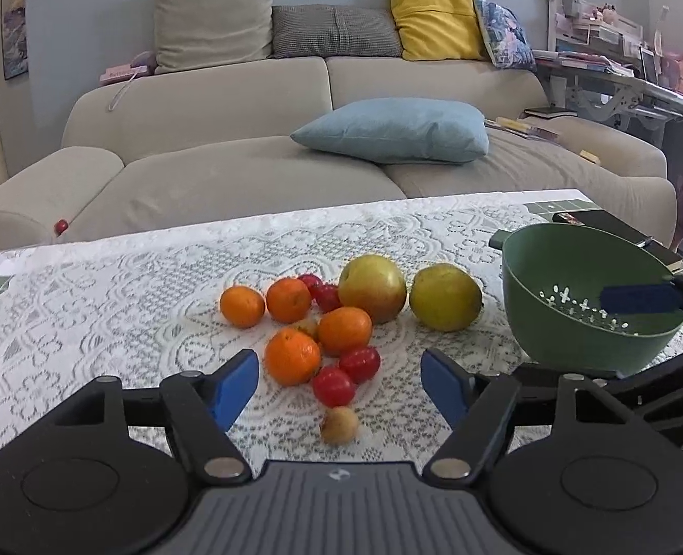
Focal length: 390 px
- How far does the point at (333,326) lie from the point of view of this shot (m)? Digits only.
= 0.318
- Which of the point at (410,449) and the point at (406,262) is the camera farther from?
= point at (406,262)
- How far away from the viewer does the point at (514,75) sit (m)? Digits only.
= 1.354
